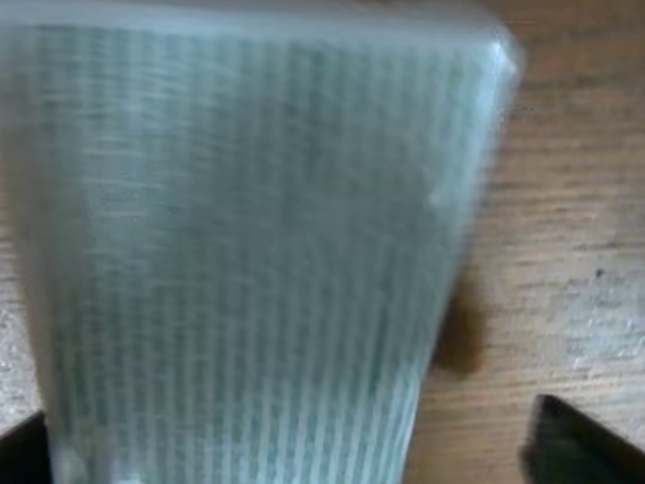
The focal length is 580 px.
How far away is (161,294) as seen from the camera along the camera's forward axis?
0.269ft

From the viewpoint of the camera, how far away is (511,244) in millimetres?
95

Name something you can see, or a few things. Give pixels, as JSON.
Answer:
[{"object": "box", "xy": [239, 225]}]

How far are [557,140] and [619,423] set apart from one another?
2.41 inches

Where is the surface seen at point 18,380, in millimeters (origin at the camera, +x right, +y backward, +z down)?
(-54, -101, 25)

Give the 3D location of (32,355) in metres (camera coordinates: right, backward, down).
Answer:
(-0.049, -0.096, 0.019)

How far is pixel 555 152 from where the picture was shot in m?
0.09

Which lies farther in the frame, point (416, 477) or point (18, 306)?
point (416, 477)

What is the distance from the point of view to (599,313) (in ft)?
0.33

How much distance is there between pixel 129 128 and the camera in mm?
69

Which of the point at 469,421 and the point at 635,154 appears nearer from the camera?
the point at 635,154

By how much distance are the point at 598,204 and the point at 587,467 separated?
0.04 metres

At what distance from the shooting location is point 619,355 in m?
0.11

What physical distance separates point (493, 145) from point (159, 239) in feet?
0.17

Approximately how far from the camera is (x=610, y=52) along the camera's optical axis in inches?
3.25

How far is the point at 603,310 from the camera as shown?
10.2 centimetres

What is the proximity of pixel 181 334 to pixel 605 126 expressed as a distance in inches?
2.81

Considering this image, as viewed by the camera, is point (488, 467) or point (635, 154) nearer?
point (635, 154)
